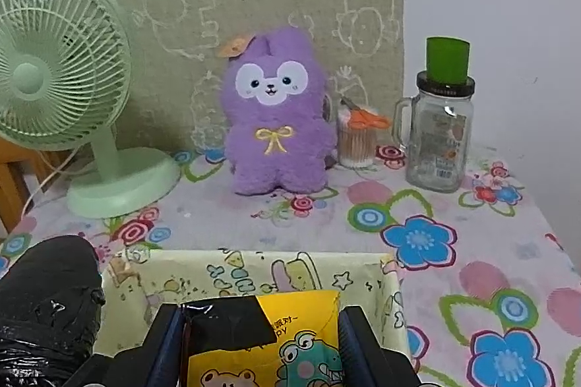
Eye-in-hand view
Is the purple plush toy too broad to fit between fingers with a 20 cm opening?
No
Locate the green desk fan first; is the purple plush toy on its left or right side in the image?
Right
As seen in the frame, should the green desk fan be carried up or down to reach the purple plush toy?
Down
